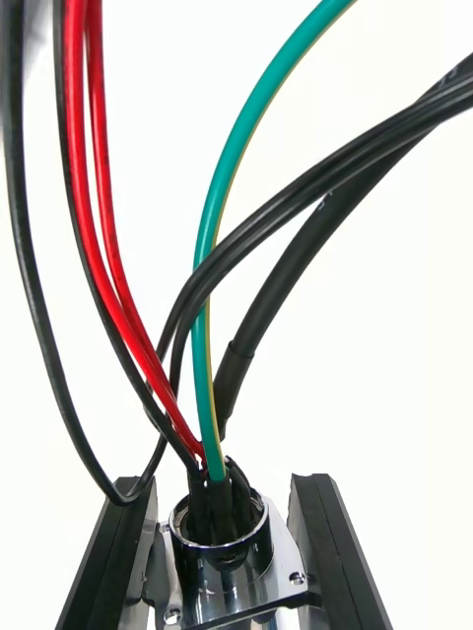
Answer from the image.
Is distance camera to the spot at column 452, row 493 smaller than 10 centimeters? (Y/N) N
